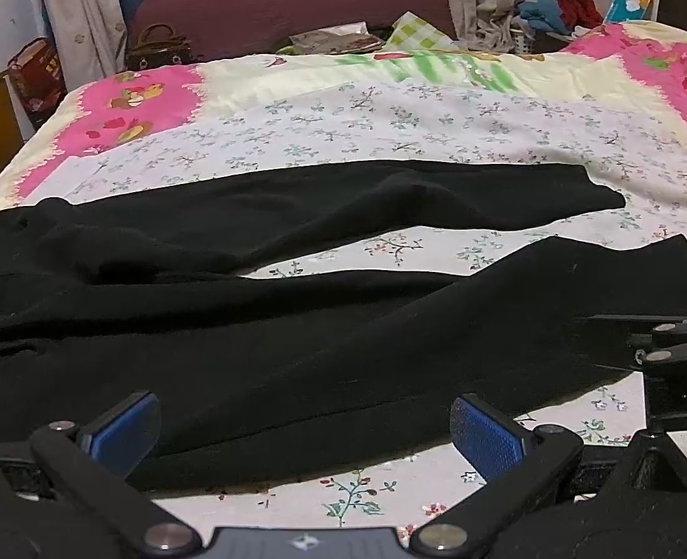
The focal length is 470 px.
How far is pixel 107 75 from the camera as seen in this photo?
184.7 cm

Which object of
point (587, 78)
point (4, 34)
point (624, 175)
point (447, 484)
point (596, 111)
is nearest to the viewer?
point (447, 484)

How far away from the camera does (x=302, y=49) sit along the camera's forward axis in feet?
6.19

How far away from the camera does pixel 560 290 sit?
350 mm

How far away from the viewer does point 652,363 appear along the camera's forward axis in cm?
9.8

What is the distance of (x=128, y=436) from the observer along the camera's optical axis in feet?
0.36

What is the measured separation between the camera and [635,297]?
0.36 meters

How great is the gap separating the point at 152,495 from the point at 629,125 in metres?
0.86

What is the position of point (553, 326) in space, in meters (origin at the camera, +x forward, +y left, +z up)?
(0.330, -0.160, -0.035)

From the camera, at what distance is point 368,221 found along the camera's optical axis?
0.44 metres

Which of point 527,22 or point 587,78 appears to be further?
point 527,22

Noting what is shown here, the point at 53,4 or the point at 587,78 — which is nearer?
the point at 587,78

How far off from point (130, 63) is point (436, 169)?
1873 mm

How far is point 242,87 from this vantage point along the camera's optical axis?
0.81 m

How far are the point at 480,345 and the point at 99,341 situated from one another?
28.2 centimetres

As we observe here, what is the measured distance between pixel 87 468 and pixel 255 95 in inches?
31.97

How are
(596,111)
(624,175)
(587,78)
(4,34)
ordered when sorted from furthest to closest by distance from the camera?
1. (4,34)
2. (587,78)
3. (596,111)
4. (624,175)

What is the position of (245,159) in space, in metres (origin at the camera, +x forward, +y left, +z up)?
(0.612, 0.131, 0.162)

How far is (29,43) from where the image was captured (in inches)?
66.30

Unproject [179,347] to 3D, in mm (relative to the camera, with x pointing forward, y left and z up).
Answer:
(321, 117, -49)

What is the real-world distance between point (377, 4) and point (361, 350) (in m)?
2.16

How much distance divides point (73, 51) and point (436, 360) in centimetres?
226.3

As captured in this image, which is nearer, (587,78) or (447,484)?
(447,484)
